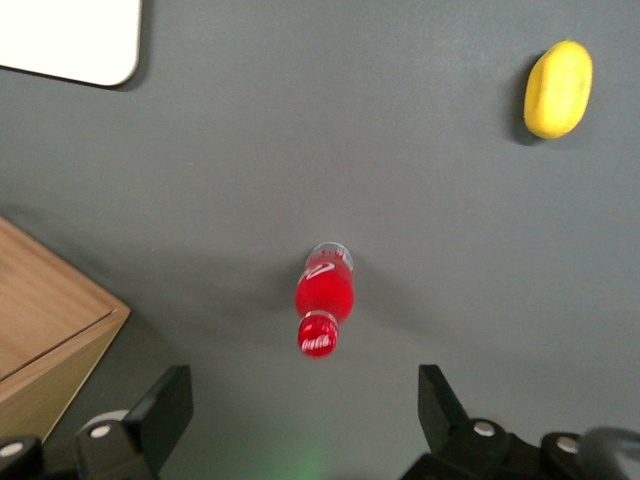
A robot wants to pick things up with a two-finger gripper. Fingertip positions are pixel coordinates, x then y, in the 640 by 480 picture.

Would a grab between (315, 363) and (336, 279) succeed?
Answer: Yes

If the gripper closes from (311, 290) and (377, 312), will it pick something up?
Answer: No

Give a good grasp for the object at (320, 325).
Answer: [[288, 316], [352, 327]]

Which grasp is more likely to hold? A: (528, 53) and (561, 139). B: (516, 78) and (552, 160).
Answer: A

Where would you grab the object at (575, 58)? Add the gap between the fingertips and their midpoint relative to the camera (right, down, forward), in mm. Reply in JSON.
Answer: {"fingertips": [[505, 84], [596, 94]], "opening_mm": 88, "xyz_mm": [219, -146, 370]}

